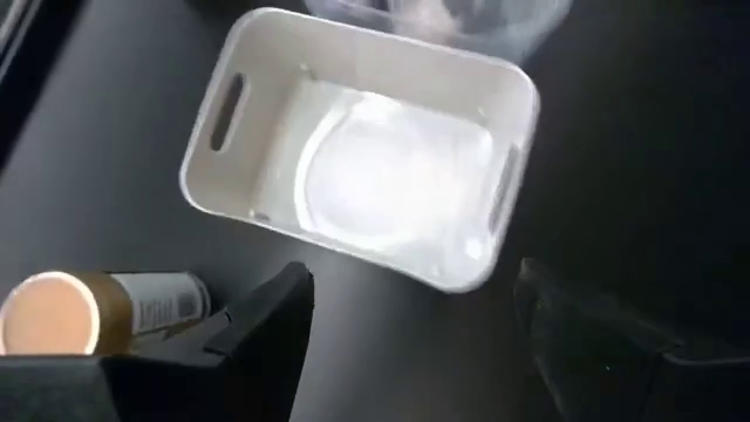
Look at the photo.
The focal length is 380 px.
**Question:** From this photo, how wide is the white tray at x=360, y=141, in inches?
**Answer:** 7.9 inches

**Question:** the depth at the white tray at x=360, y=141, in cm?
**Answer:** 30.7 centimeters

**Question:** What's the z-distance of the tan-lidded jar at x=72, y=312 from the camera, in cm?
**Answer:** 19.1 centimeters

